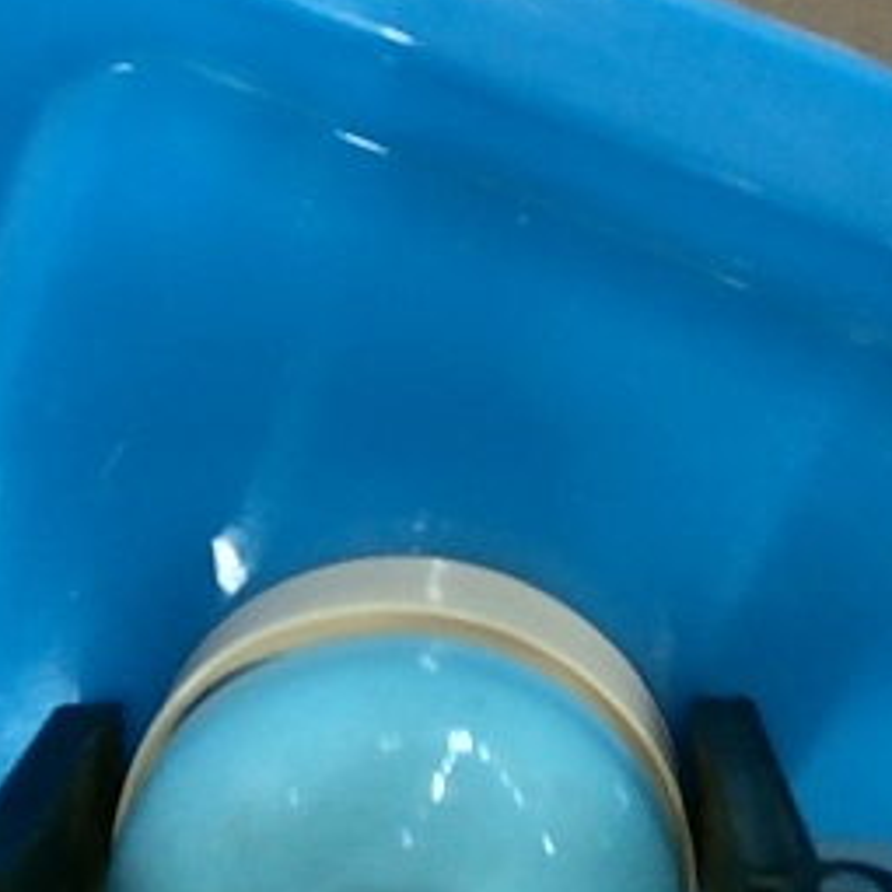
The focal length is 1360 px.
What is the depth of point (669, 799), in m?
0.136
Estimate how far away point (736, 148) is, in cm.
11.8
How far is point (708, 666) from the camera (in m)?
0.154
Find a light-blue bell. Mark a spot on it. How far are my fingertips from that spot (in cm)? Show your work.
Where the fingertips would meet: at (404, 753), depth ≈ 16.4 cm
Light-blue bell: at (400, 820), depth ≈ 11.9 cm
Forward = object depth − fingertip depth = 11.9 − 16.4 = -4.5 cm
Right of the fingertips ≈ 0.3 cm
Down from the fingertips ≈ -1.0 cm
Total distance = √(forward² + right² + down²) = √((-4.5)² + 0.3² + (-1.0)²) = 4.6 cm
